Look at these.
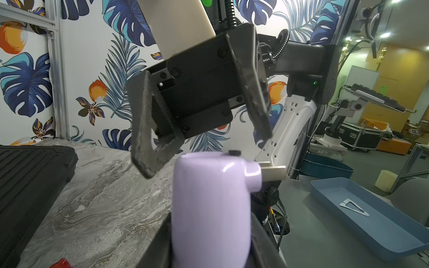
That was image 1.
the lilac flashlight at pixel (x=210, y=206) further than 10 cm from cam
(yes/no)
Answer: no
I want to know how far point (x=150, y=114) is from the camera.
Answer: 11.5 cm
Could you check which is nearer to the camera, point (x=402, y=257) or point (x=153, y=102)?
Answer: point (x=153, y=102)
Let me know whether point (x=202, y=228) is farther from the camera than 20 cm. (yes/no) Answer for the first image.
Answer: no
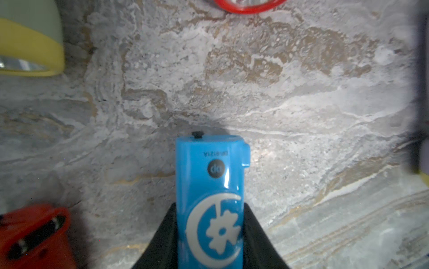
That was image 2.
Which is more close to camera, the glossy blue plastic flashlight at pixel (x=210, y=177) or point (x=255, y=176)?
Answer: the glossy blue plastic flashlight at pixel (x=210, y=177)
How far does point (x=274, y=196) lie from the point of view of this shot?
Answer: 10.9 cm
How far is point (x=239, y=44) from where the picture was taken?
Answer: 9.2 cm
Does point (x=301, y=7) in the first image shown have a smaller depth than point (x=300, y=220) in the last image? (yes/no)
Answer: no
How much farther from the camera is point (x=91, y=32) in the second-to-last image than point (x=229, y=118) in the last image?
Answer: 50.5 cm
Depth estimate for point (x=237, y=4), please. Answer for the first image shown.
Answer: 56.4 cm
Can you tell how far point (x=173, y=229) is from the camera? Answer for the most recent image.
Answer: 6.5 cm
